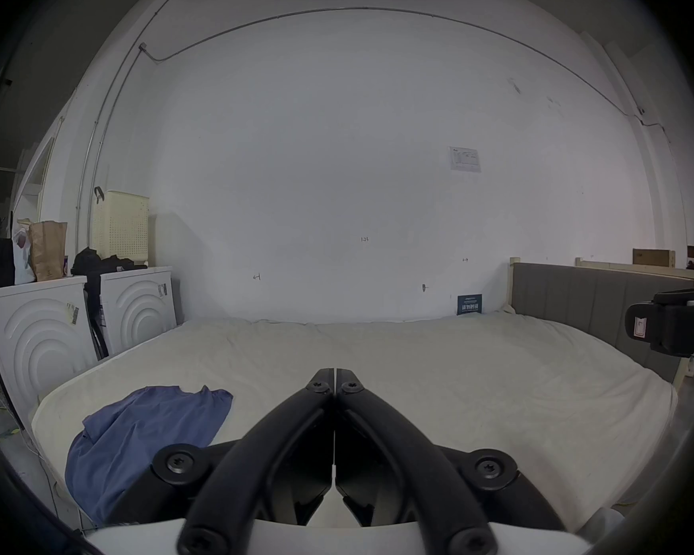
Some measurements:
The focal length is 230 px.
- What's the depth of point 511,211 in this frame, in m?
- about 1.198 m
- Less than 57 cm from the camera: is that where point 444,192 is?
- nope
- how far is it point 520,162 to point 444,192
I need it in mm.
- about 728 mm
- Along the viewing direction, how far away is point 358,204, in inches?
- about 48.0 in
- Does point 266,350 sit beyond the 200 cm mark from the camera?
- nope
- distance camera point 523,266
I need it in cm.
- about 104.8 cm
